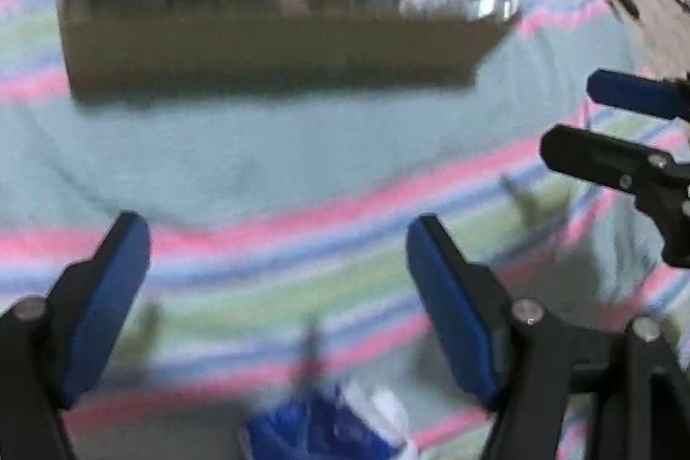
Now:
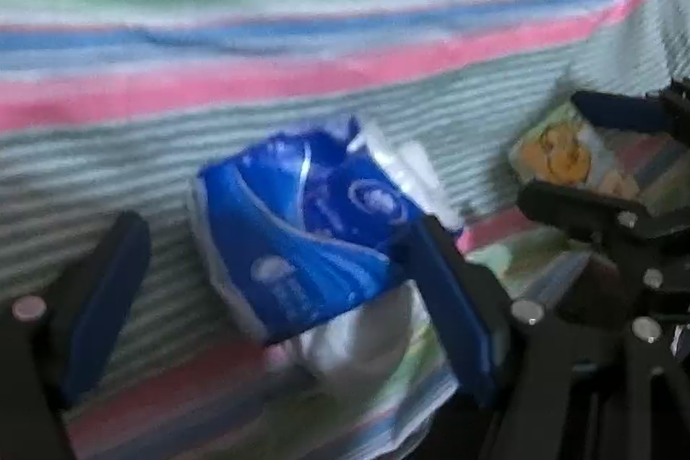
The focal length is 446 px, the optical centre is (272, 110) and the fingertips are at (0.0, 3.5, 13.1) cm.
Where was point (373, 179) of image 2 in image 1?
[349, 424]
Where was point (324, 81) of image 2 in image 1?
[319, 366]
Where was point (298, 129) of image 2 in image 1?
[303, 394]
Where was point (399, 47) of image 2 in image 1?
[373, 335]
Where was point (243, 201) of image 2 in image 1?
[272, 439]
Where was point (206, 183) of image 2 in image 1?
[248, 430]
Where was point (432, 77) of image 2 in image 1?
[398, 346]
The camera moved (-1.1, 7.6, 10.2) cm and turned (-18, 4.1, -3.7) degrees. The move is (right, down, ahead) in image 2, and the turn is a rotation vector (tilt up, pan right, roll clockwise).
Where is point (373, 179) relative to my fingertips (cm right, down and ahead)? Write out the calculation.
Match in image 1: (349, 424)
Lens distortion: too large to triangulate
Depth ≈ 12.1 cm
Right of the camera = (x − centre x) × depth / focal length = (373 − 272) × 12.1 / 446 = 2.7 cm
Down from the camera = (y − centre y) × depth / focal length = (179 − 110) × 12.1 / 446 = 1.9 cm
Offset = (right, down, depth) − fingertips = (2.7, 1.9, 12.1) − (0.0, 3.5, 13.1) = (2.7, -1.6, -1.0) cm
Between the fingers? maybe
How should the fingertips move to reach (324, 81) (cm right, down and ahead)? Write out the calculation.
Match in image 1: (319, 366)
Lens distortion: too large to triangulate
Depth ≈ 13.9 cm
Right of the camera = (x − centre x) × depth / focal length = (324 − 272) × 13.9 / 446 = 1.6 cm
Down from the camera = (y − centre y) × depth / focal length = (81 − 110) × 13.9 / 446 = -0.9 cm
Offset = (right, down, depth) − fingertips = (1.6, -0.9, 13.9) − (0.0, 3.5, 13.1) = (1.6, -4.4, 0.8) cm
Between the fingers? no
